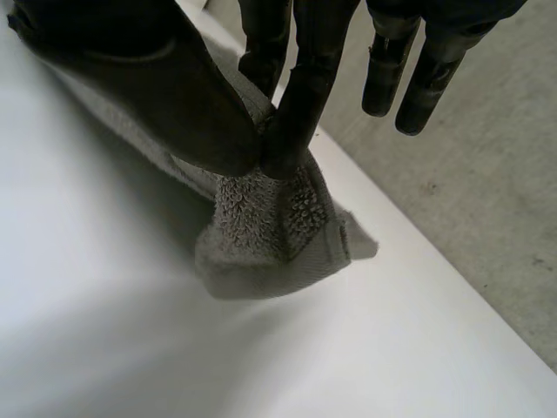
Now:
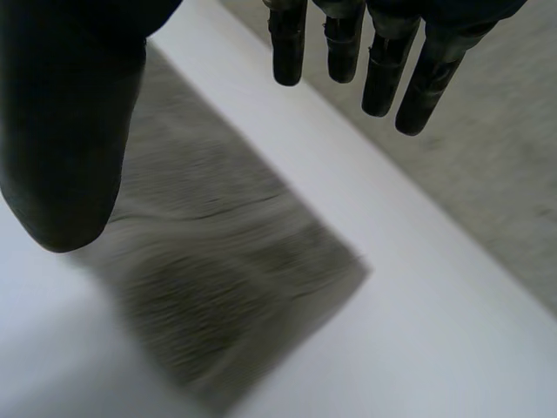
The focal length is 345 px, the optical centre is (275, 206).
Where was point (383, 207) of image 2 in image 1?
[383, 246]
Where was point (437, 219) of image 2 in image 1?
[434, 261]
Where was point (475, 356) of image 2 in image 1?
[469, 399]
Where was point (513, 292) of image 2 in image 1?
[506, 339]
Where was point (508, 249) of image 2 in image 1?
[503, 296]
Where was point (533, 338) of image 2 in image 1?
[527, 387]
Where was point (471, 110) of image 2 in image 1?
[469, 160]
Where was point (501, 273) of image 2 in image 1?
[495, 319]
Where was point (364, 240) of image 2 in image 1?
[364, 277]
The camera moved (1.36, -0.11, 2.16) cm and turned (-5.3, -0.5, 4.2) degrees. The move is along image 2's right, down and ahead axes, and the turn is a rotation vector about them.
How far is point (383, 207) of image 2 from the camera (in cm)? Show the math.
Same point in image 1: (383, 246)
Lens distortion: small
With the camera's turn undone = (383, 246) rotated by (5.3, 0.5, -4.2) degrees = (387, 206)
Disparity in x = 387 - 383 = 4 px, too small to triangulate
Estimated depth ≈ 50.2 cm
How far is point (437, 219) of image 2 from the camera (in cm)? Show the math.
Same point in image 1: (434, 261)
Lens distortion: small
With the camera's turn undone = (434, 261) rotated by (5.3, 0.5, -4.2) degrees = (439, 217)
Disparity in x = 439 - 437 = 2 px, too small to triangulate
Estimated depth ≈ 57.7 cm
